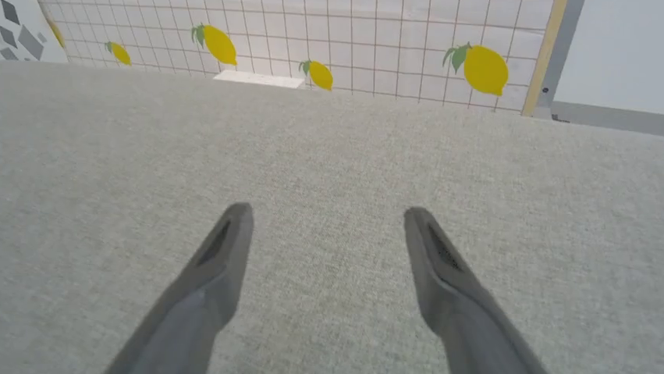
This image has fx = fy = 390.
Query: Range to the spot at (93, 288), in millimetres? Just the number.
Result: 152
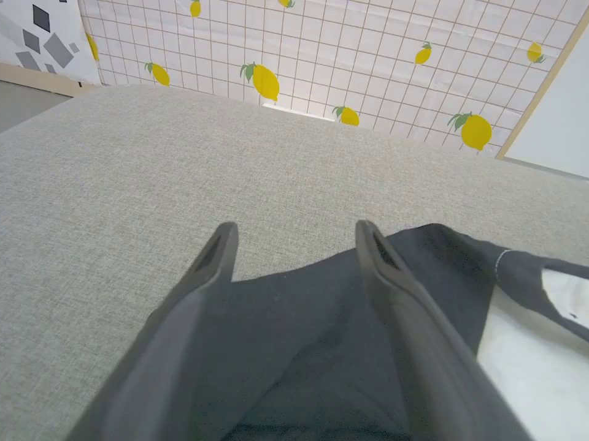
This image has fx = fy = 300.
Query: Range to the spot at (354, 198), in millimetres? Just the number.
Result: 251
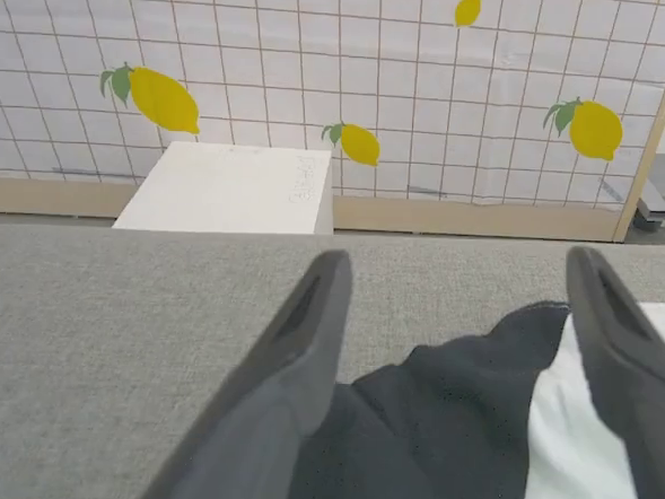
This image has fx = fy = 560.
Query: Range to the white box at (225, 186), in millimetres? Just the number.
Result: 747
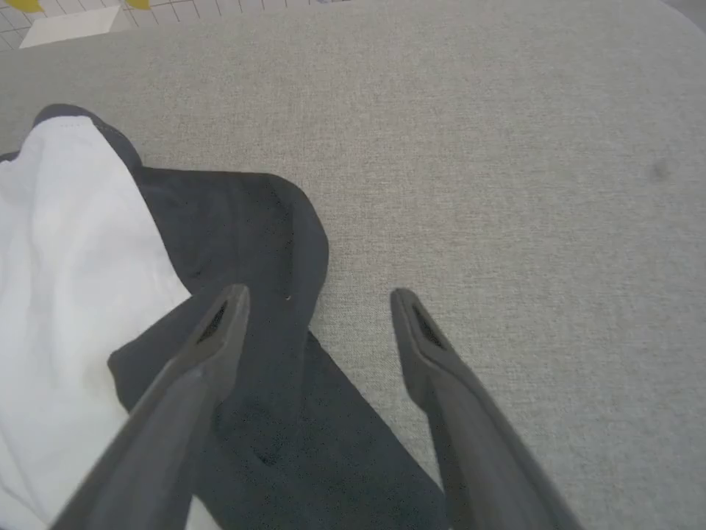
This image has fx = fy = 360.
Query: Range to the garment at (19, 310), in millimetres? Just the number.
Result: 162
